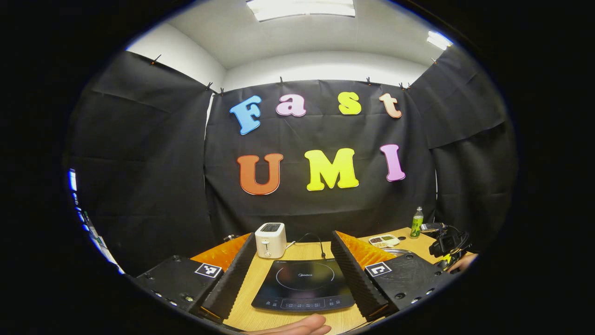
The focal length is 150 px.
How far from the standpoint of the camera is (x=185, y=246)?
660 millimetres

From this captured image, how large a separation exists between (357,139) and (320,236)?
0.89 meters

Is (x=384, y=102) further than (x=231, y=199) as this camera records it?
Yes

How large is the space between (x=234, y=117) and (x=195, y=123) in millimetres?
355

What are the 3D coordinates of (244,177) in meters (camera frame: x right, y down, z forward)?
(-0.379, 0.068, 1.034)

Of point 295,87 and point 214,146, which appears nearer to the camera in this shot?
point 214,146

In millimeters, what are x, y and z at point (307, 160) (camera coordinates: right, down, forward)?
(83, -75, 1092)

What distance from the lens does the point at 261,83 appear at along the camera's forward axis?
1291 millimetres

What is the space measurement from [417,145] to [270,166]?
129.2 centimetres

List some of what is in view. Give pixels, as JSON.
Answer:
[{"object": "cooktop", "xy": [304, 288]}]

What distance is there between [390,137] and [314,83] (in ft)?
2.97

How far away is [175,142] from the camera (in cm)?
78.2

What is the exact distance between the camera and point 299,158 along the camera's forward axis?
43.06 inches

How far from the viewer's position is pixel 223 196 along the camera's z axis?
0.99 metres

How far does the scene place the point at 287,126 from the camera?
3.762ft

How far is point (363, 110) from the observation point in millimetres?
1152

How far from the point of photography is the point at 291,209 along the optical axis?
1001mm
